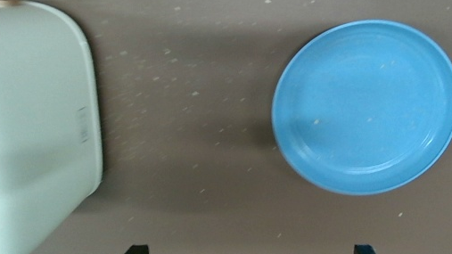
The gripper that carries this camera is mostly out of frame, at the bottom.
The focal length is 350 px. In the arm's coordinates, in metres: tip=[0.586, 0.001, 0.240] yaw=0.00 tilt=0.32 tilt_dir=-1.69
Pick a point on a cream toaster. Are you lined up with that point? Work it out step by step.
Cream toaster: pixel (31, 135)
Spot straight below the gripper: (272, 98)
Error right in the image ≈ -0.197 m
Error up in the image ≈ 0.002 m
Image right, in the arm's axes = (cos(yaw), sin(yaw)) = (cos(0.00), sin(0.00)) = (1.000, 0.000)
Image up, in the arm's axes = (-sin(yaw), cos(yaw)) = (0.000, 1.000)
Move = error right · image right + error up · image up = -0.197 · (1.000, 0.000) + 0.002 · (0.000, 1.000) = (-0.197, 0.002) m
Target = tip + move = (0.586, 0.001) + (-0.197, 0.002) = (0.389, 0.003) m
Length of the move = √((-0.197)² + 0.002²) = 0.197 m
Lined up (within 0.02 m)? 0.197 ≥ 0.02, so no
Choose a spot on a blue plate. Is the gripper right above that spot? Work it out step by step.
Blue plate: pixel (367, 107)
Spot straight below the gripper: (272, 98)
Error right in the image ≈ 0.105 m
Error up in the image ≈ -0.017 m
Image right, in the arm's axes = (cos(yaw), sin(yaw)) = (cos(0.00), sin(0.00)) = (1.000, 0.000)
Image up, in the arm's axes = (-sin(yaw), cos(yaw)) = (0.000, 1.000)
Move = error right · image right + error up · image up = 0.105 · (1.000, 0.000) + (-0.017) · (0.000, 1.000) = (0.105, -0.017) m
Target = tip + move = (0.586, 0.001) + (0.105, -0.017) = (0.691, -0.016) m
Length of the move = √(0.105² + (-0.017)²) = 0.106 m
Lined up (within 0.02 m)? 0.106 ≥ 0.02, so no
